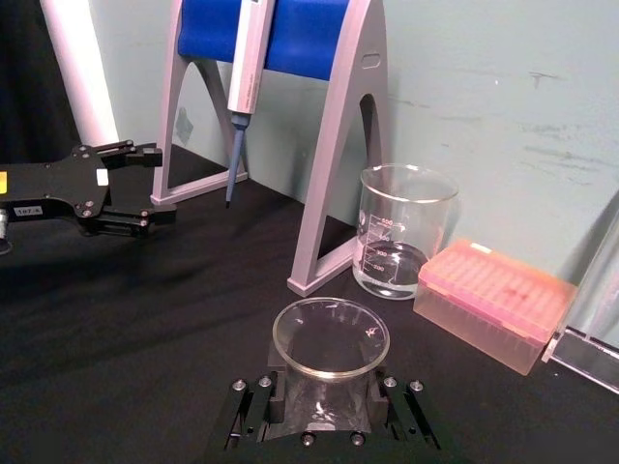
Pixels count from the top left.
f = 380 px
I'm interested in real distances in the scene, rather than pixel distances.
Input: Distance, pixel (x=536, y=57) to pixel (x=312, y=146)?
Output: Around 284 millimeters
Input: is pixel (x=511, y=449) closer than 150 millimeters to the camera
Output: Nope
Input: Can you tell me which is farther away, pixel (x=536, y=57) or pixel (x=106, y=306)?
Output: Pixel (x=106, y=306)
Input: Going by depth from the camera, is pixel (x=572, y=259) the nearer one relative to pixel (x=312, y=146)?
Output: Yep
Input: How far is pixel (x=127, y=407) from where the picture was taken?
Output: Around 276 millimeters
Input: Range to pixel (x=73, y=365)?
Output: Around 305 millimeters
